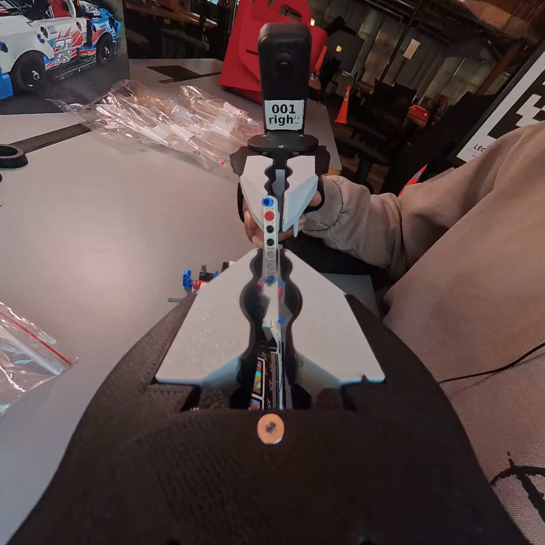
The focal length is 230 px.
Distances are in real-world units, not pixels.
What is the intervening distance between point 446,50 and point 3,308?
23.578 ft

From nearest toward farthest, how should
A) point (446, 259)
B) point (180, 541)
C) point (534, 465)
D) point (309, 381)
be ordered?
1. point (180, 541)
2. point (309, 381)
3. point (534, 465)
4. point (446, 259)

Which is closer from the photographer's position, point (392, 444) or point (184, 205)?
point (392, 444)

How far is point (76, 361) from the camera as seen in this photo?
0.630ft

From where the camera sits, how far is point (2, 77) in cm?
37.1

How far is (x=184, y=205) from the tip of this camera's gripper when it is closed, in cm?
28.9

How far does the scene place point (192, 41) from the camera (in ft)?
3.660

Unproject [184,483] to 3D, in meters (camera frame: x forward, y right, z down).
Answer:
(0.042, -0.016, 0.039)

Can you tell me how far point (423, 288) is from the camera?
0.930 feet

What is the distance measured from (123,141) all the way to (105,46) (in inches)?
7.84

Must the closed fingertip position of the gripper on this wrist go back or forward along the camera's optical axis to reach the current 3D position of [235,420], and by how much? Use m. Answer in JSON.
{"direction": "back", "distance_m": 0.101}

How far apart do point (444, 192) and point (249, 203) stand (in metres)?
0.316

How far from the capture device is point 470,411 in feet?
0.623

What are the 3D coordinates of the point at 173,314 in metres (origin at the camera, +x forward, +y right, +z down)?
(0.085, -0.037, 0.016)

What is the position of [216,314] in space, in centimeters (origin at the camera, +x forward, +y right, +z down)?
(8.5, -2.1, 1.6)

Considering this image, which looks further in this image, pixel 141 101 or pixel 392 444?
pixel 141 101

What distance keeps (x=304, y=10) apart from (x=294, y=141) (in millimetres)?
837

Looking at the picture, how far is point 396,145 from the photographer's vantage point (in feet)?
11.394

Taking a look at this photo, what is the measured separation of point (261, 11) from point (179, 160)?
2.156 ft

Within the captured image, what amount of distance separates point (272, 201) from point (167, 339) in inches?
3.76

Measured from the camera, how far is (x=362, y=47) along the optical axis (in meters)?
4.878

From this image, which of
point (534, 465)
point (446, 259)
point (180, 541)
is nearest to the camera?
point (180, 541)

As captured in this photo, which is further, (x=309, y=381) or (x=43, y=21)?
(x=43, y=21)

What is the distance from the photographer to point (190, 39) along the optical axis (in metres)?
1.113

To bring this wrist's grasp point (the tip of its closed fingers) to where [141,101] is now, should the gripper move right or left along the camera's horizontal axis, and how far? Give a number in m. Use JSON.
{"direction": "left", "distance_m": 0.269}

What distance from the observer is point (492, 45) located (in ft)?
14.141

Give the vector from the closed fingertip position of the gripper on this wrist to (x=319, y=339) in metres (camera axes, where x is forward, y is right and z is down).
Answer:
(-0.077, 0.015, 0.037)
